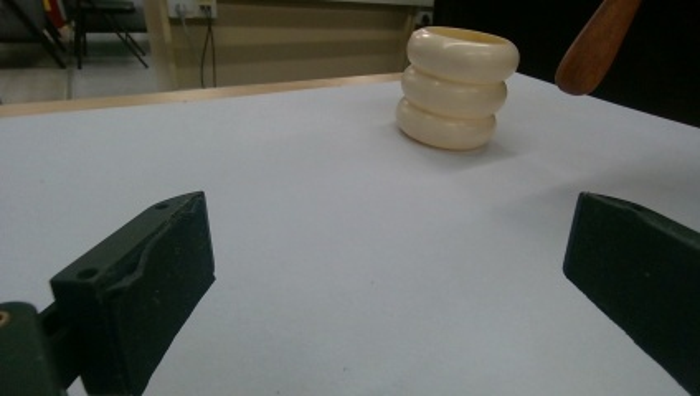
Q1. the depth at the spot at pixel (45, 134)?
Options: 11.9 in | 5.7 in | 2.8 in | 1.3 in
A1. 11.9 in

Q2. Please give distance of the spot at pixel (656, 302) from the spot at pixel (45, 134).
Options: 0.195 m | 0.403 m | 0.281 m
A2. 0.403 m

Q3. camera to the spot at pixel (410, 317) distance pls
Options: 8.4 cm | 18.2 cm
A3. 18.2 cm

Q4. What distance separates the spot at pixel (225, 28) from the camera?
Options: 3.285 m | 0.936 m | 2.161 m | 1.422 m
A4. 1.422 m

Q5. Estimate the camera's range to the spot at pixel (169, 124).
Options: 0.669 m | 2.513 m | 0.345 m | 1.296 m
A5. 0.345 m

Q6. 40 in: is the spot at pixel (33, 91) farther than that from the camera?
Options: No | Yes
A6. Yes

